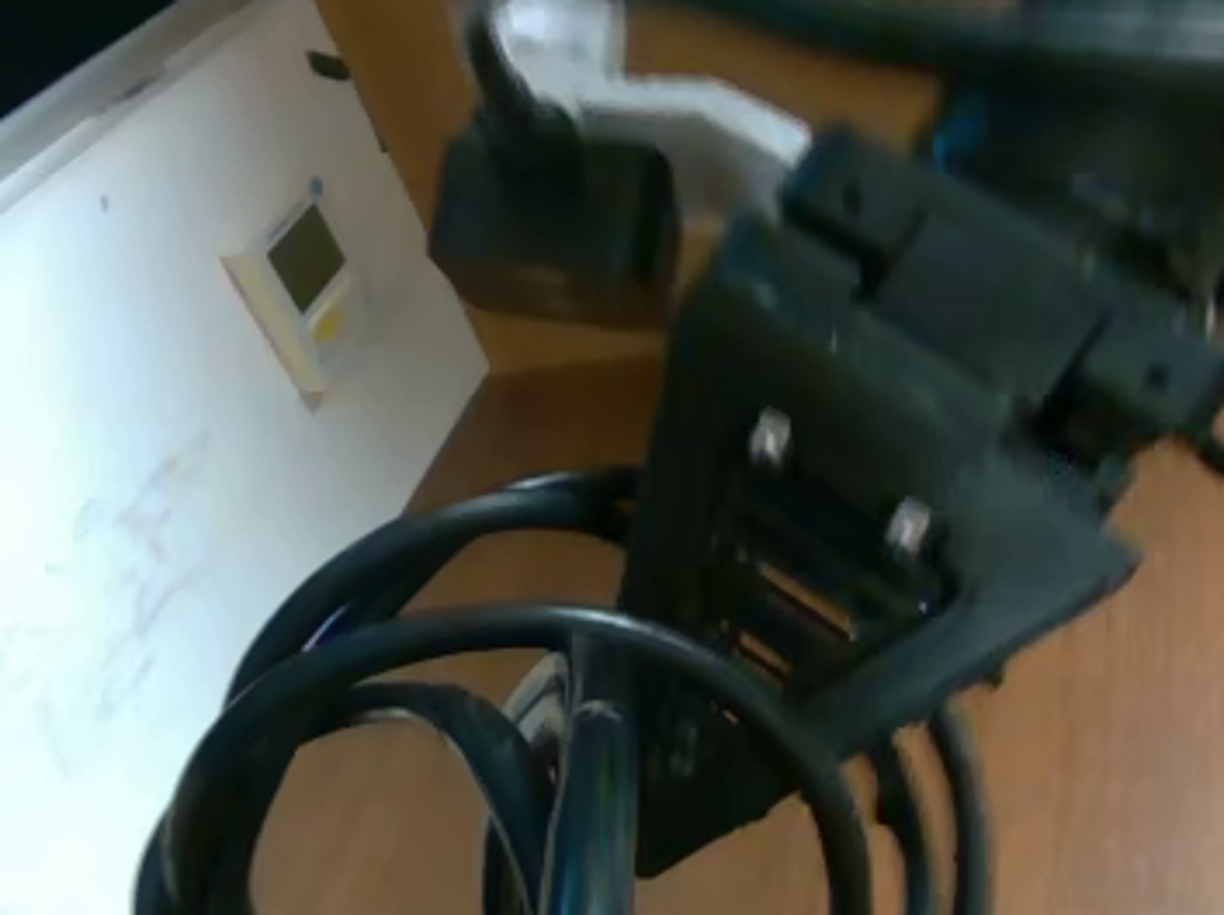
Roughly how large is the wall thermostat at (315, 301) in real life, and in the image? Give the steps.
Actual size: about 11.7 cm
Opposite edges: (271, 226), (352, 363)
Size in pixels = sqrt((352 - 271)^2 + (363 - 226)^2) = 159 px
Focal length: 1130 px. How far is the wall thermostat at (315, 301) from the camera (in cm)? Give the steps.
Depth = focal length * actual size / size in pixels = 1130 * 11.7 / 159 = 83.2 cm
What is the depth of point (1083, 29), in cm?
16.7
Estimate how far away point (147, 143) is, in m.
0.729
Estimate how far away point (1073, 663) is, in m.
0.609
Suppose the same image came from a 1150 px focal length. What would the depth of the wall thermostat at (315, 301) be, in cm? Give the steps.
Depth = focal length * actual size / size in pixels = 1150 * 11.7 / 159 = 84.6 cm
